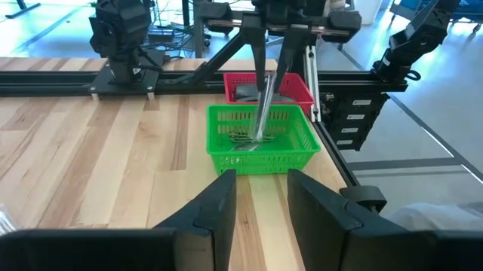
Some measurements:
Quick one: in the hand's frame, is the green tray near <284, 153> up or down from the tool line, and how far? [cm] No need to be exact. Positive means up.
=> -7
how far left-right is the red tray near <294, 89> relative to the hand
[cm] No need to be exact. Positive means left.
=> -9
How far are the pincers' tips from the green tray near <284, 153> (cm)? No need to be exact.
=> 22
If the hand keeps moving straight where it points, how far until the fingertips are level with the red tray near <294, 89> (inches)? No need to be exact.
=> 15
